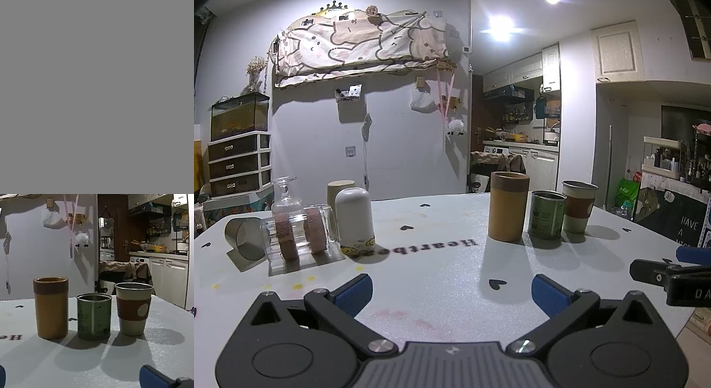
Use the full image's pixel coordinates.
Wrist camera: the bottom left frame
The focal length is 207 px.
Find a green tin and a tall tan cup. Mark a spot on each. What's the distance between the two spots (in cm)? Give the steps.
Green tin: pixel (93, 316), depth ~ 40.2 cm
Tall tan cup: pixel (50, 307), depth ~ 41.0 cm
Difference in the image plane ~ 8.6 cm
Depth difference = 41.0 - 40.2 = 0.8 cm
Distance = sqrt(difference in the image plane**2 + depth difference**2) = sqrt(8.6**2 + 0.8**2) = 8.6 cm
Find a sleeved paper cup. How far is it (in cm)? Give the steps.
Position in the image: (133, 308)
Opposite edges: (117, 308), (149, 310)
Span in pixels = sqrt((149 - 117)**2 + (310 - 308)**2) = 32 px
Physical span ~ 6.9 cm
Distance from the camera = focal length * physical span / span in pixels = 207 * 6.9 / 32 = 44.6 cm
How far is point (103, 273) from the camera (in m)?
1.449
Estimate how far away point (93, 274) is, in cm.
137.7
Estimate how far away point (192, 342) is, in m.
0.388
